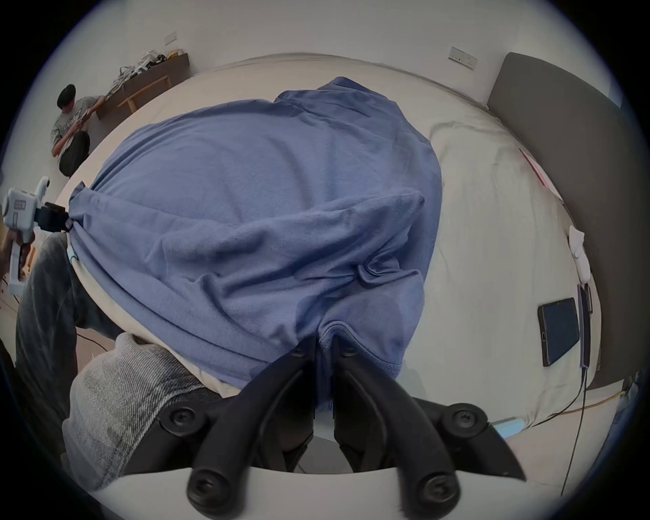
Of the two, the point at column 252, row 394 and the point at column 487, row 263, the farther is the point at column 487, row 263.
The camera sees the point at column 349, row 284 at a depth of fourteen centimetres.
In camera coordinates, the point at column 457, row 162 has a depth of twenty-one centimetres.
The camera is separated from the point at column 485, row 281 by fourteen centimetres.
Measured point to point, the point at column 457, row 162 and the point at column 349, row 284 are twenty-five centimetres apart.
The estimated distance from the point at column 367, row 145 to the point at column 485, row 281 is twenty centimetres.
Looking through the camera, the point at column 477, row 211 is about seventeen centimetres away.
